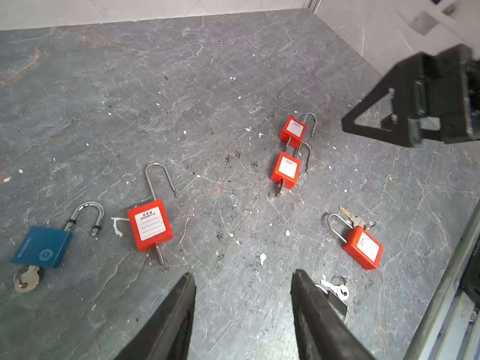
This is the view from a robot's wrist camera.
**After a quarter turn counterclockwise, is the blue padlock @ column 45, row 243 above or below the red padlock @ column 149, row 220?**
below

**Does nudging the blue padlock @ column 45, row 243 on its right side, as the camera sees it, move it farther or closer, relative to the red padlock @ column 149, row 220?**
farther

